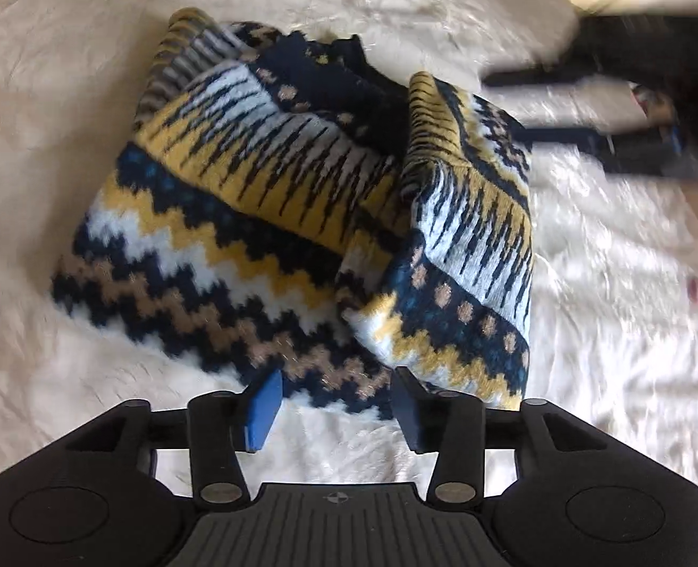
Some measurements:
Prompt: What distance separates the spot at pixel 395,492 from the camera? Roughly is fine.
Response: roughly 0.06 meters

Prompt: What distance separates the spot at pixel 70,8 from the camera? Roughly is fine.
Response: roughly 0.19 meters

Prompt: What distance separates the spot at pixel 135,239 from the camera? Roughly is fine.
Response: roughly 0.17 meters

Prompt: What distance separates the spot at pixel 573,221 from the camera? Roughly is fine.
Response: roughly 0.39 meters

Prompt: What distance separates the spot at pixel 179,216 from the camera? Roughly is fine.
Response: roughly 0.18 meters

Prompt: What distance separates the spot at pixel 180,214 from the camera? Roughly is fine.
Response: roughly 0.18 meters

